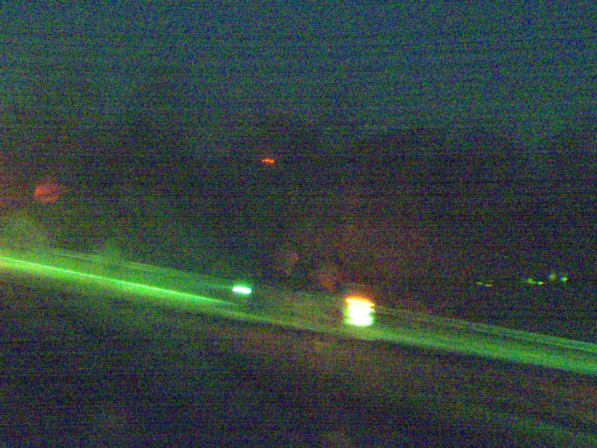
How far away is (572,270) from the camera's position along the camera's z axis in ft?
81.3

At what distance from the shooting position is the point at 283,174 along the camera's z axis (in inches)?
1046

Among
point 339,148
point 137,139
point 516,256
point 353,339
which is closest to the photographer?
point 353,339

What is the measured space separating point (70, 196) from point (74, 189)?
645 millimetres

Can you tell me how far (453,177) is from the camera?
1242 inches

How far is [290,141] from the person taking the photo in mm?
26708

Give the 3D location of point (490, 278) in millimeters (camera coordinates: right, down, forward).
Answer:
(8888, 2469, 24310)

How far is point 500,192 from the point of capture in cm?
2540

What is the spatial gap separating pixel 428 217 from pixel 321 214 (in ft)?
18.6

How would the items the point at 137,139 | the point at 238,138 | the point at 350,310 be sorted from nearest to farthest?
the point at 350,310, the point at 238,138, the point at 137,139

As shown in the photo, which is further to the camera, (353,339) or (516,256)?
(516,256)

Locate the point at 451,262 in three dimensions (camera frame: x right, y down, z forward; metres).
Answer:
(7.52, 1.86, 25.60)

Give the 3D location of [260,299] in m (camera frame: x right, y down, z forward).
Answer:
(-1.25, 2.34, 15.64)

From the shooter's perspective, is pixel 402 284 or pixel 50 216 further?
pixel 50 216

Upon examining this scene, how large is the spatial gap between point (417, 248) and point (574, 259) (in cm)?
698

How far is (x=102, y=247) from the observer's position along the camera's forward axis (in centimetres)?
2927

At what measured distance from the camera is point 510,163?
1234 inches

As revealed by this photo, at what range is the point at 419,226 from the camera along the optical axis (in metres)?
27.6

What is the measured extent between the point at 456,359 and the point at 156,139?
2940 cm

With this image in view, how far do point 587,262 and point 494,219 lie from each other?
4.27 meters

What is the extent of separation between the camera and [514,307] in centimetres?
2405

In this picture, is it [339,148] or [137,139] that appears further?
[137,139]

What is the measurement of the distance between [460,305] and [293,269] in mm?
8637
